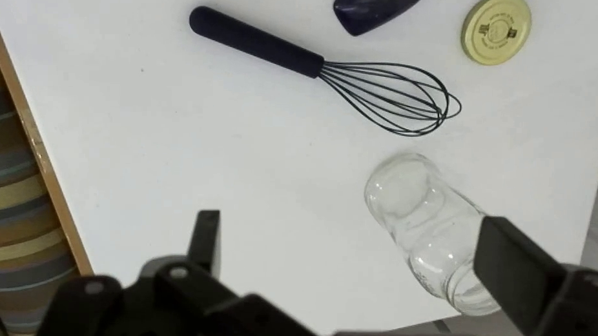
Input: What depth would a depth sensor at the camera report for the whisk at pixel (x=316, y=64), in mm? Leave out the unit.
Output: 430
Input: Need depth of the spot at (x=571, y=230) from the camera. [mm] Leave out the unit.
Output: 630
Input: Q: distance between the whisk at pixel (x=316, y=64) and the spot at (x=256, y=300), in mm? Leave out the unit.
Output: 356
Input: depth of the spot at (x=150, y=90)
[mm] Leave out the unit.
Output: 430
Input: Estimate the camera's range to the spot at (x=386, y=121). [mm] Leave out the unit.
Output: 494
